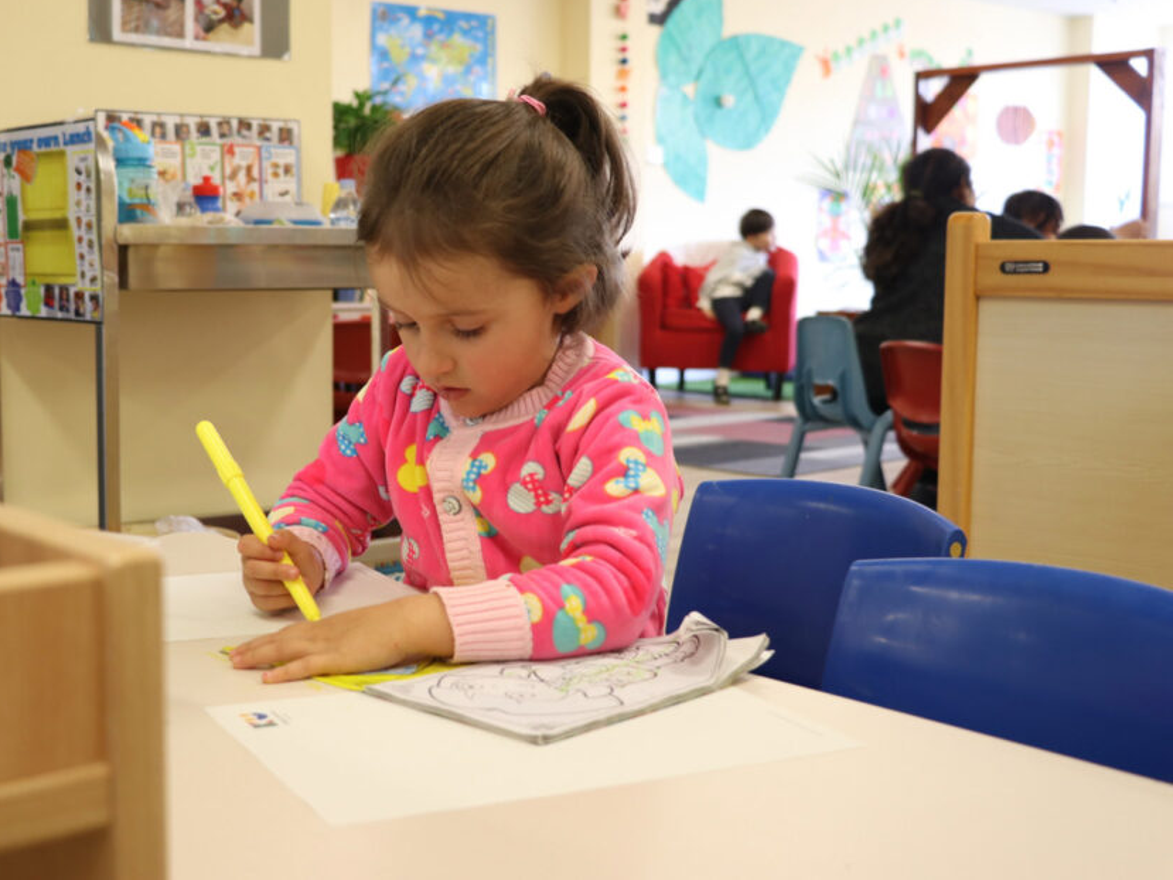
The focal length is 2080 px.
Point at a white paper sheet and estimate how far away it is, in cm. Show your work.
Location: (497, 763)
Edges: (229, 734), (851, 740)
Size in pixels = sqrt((851 - 229)^2 + (740 - 734)^2) = 622 px
True size ≈ 31.0 cm
Distance = focal length * true size / size in pixels = 2080 * 31.0 / 622 = 103.7 cm
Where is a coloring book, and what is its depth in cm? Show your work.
Location: (585, 682)
Edges: (365, 691), (767, 655)
Size in pixels = sqrt((767 - 365)^2 + (691 - 655)^2) = 404 px
True size ≈ 22.1 cm
Distance = focal length * true size / size in pixels = 2080 * 22.1 / 404 = 113.8 cm
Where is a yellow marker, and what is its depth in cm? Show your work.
Location: (252, 510)
Edges: (200, 420), (316, 620)
Size in pixels = sqrt((316 - 200)^2 + (620 - 420)^2) = 231 px
True size ≈ 14.0 cm
Distance = focal length * true size / size in pixels = 2080 * 14.0 / 231 = 126.1 cm
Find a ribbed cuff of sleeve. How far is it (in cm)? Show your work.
Location: (488, 621)
Edges: (436, 587), (529, 652)
Size in pixels = sqrt((529 - 436)^2 + (652 - 587)^2) = 113 px
True size ≈ 6.6 cm
Distance = focal length * true size / size in pixels = 2080 * 6.6 / 113 = 121.5 cm
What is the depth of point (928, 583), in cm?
125.4
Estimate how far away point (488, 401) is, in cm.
141.9
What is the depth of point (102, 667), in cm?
74.1
